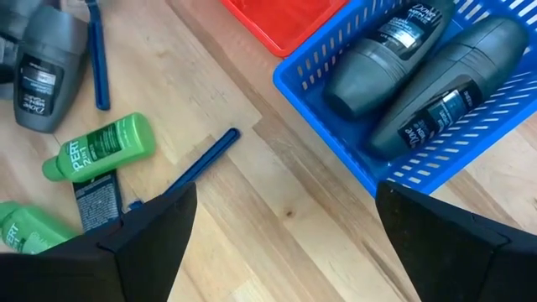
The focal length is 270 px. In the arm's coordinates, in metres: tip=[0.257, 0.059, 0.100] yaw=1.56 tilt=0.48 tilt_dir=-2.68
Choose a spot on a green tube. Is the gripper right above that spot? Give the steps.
Green tube: at (34, 231)
Going straight down, the gripper lands at: (312, 181)
Error right in the image: about -0.232 m
Error up in the image: about -0.046 m
Image right, in the arm's axes = (cos(yaw), sin(yaw)) = (cos(1.56), sin(1.56)) = (0.011, 1.000)
Image up, in the arm's axes = (-sin(yaw), cos(yaw)) = (-1.000, 0.011)
Move = error right * image right + error up * image up = -0.232 * (0.011, 1.000) + (-0.046) * (-1.000, 0.011) = (0.043, -0.233) m
Target = tip + move = (0.257, 0.059) + (0.043, -0.233) = (0.300, -0.174) m
Distance to move = sqrt(0.043^2 + (-0.233)^2) = 0.237 m
Lined up (within 0.02 m)? 0.237 >= 0.02, so no
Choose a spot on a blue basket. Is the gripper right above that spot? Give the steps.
Blue basket: at (424, 169)
Going straight down, the gripper lands at: (312, 181)
Error right in the image: about 0.072 m
Error up in the image: about 0.011 m
Image right, in the arm's axes = (cos(yaw), sin(yaw)) = (cos(1.56), sin(1.56)) = (0.011, 1.000)
Image up, in the arm's axes = (-sin(yaw), cos(yaw)) = (-1.000, 0.011)
Move = error right * image right + error up * image up = 0.072 * (0.011, 1.000) + 0.011 * (-1.000, 0.011) = (-0.010, 0.072) m
Target = tip + move = (0.257, 0.059) + (-0.010, 0.072) = (0.247, 0.131) m
Distance to move = sqrt((-0.010)^2 + 0.072^2) = 0.073 m
Lined up (within 0.02 m)? 0.073 >= 0.02, so no
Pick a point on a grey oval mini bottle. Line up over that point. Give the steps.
Grey oval mini bottle: at (471, 67)
Going straight down, the gripper lands at: (312, 181)
Error right in the image: about 0.097 m
Error up in the image: about 0.071 m
Image right, in the arm's axes = (cos(yaw), sin(yaw)) = (cos(1.56), sin(1.56)) = (0.011, 1.000)
Image up, in the arm's axes = (-sin(yaw), cos(yaw)) = (-1.000, 0.011)
Move = error right * image right + error up * image up = 0.097 * (0.011, 1.000) + 0.071 * (-1.000, 0.011) = (-0.070, 0.098) m
Target = tip + move = (0.257, 0.059) + (-0.070, 0.098) = (0.187, 0.157) m
Distance to move = sqrt((-0.070)^2 + 0.098^2) = 0.120 m
Already lined up (within 0.02 m)? 0.120 >= 0.02, so no
